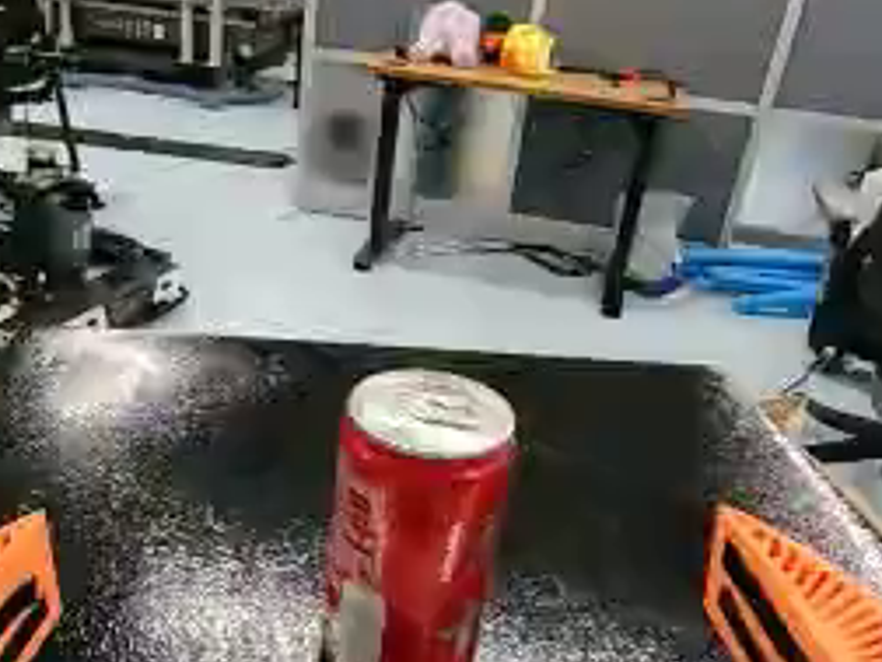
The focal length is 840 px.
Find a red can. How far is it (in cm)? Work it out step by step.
Location: (428, 450)
Opposite edges: (329, 525), (496, 545)
Size in the image = √((496 − 329)² + (545 − 525)²) = 168 px
True size ≈ 5.7 cm
Distance from the camera = focal length × true size / size in the image = 840 × 5.7 / 168 = 28.5 cm
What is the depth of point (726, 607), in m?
0.172
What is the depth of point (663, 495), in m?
0.440
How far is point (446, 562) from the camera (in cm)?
27.7
